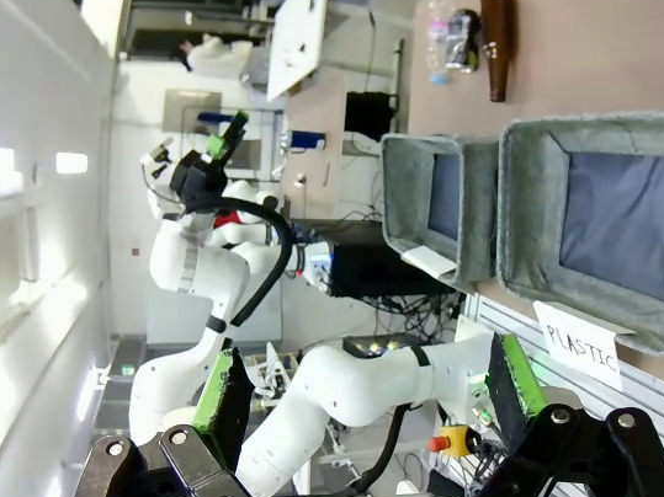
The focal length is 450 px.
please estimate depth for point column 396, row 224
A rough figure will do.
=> Maybe 0.89 m.
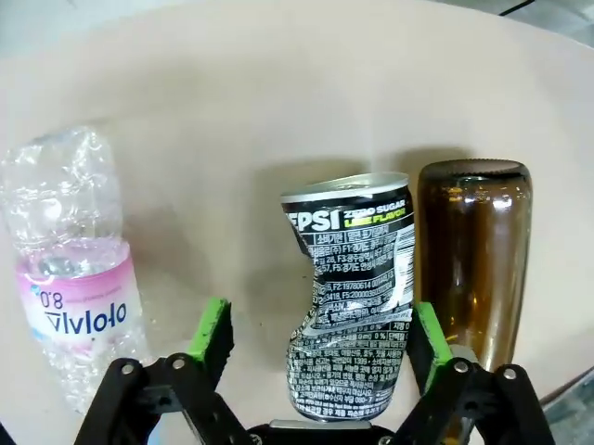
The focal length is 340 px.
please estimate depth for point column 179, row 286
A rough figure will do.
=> Maybe 0.16 m.
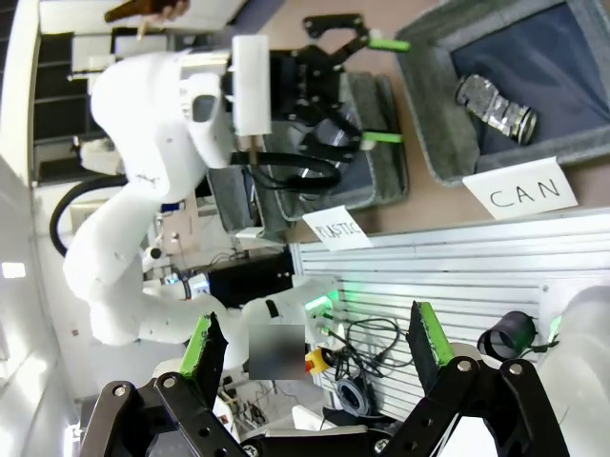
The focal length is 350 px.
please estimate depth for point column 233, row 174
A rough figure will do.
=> Maybe 1.05 m.
